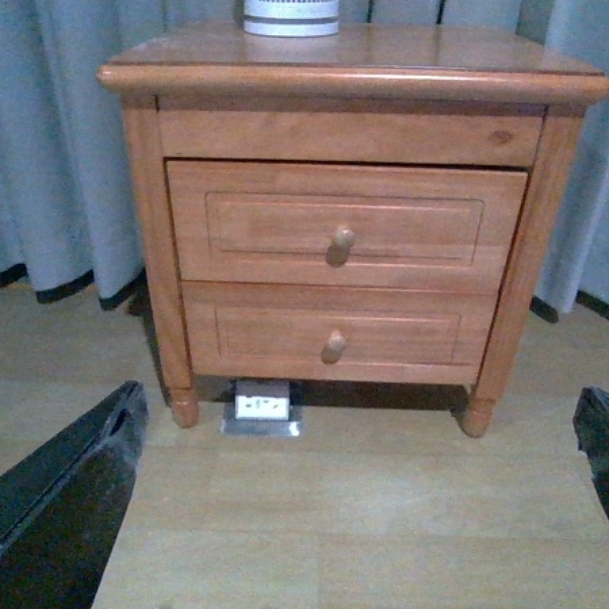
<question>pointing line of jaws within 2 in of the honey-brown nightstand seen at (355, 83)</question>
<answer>Yep.</answer>
